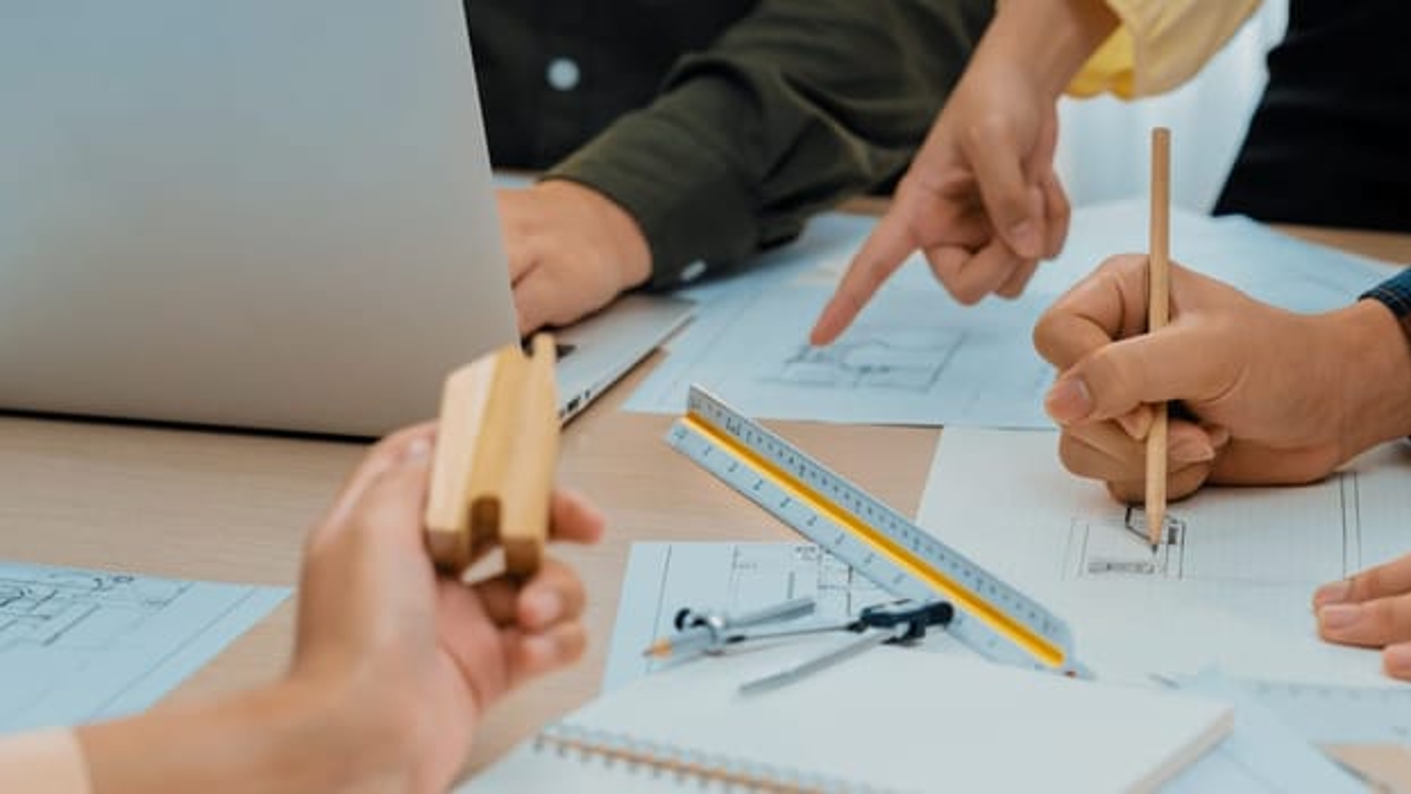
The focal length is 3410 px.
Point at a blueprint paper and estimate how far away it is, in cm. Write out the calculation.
Location: (947, 332)
Opposite edges: (627, 407), (1389, 271)
Size in the image = √((1389 - 627)² + (407 - 271)²) = 774 px
Physical size ≈ 37.4 cm
Distance = focal length × physical size / size in the image = 3410 × 37.4 / 774 = 164.8 cm
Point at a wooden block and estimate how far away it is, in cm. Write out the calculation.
Location: (495, 459)
Opposite edges: (472, 563), (513, 348)
Size in the image = √((513 - 472)² + (563 - 348)²) = 219 px
Physical size ≈ 6.9 cm
Distance = focal length × physical size / size in the image = 3410 × 6.9 / 219 = 107.4 cm
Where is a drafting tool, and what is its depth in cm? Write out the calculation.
Location: (869, 536)
Opposite edges: (683, 418), (1083, 672)
Size in the image = √((1083 - 683)² + (672 - 418)²) = 474 px
Physical size ≈ 18.0 cm
Distance = focal length × physical size / size in the image = 3410 × 18.0 / 474 = 129.5 cm
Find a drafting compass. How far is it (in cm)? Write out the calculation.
Location: (795, 609)
Opposite edges: (643, 652), (953, 618)
Size in the image = √((953 - 643)² + (652 - 618)²) = 312 px
Physical size ≈ 11.2 cm
Distance = focal length × physical size / size in the image = 3410 × 11.2 / 312 = 122.4 cm
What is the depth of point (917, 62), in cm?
187.8
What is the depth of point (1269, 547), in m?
1.36
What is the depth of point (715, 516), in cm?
137.8
